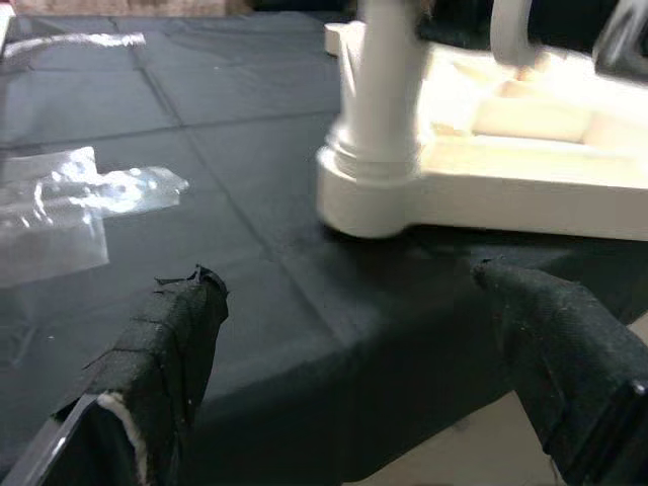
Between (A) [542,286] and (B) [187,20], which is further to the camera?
(B) [187,20]

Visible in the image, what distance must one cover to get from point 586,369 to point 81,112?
441 millimetres

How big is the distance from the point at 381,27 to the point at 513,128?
0.786 ft

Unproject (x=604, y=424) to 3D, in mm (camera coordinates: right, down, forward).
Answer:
(42, 28, 61)

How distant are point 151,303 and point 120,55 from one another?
23.24 inches

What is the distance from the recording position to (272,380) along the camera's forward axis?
0.176m

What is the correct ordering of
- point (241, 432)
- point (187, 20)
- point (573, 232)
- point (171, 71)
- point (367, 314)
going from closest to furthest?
point (241, 432) → point (367, 314) → point (573, 232) → point (171, 71) → point (187, 20)

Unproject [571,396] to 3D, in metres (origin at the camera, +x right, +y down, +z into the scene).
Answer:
(0.041, 0.026, 0.068)

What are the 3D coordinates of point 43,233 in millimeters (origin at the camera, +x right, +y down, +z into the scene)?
(-163, -2, 240)

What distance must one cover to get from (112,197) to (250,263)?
0.115 m

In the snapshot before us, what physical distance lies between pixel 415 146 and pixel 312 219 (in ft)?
0.265

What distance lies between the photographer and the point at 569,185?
249 millimetres

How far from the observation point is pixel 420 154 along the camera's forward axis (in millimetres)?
247

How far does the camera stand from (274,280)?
0.731 feet

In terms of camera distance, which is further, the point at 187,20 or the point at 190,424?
the point at 187,20

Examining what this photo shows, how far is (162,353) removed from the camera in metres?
0.068

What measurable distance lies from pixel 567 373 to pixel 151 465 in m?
0.070

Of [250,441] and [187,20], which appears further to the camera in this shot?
[187,20]

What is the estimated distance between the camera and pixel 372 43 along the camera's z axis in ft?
0.672

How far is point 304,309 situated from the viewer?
0.682 ft

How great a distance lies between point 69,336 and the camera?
7.36 inches

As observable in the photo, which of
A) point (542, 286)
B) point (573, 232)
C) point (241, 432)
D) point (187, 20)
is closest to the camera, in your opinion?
point (542, 286)

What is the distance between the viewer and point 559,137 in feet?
1.267
